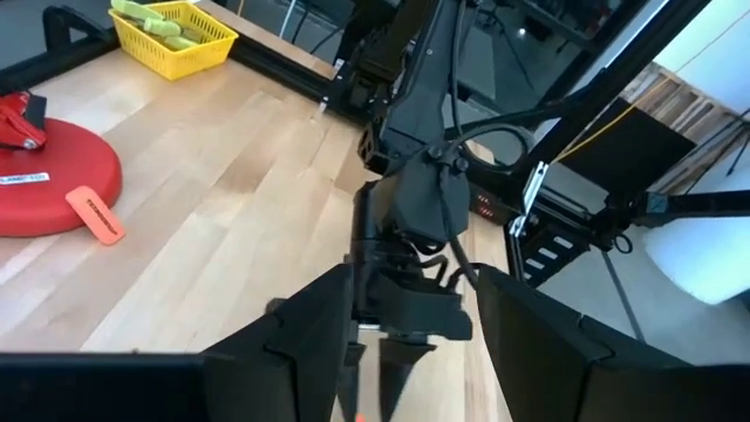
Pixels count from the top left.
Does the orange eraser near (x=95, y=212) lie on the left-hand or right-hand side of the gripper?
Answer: left
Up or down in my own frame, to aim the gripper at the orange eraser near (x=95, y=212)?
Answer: down
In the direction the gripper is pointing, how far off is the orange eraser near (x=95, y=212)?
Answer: 0.245 m
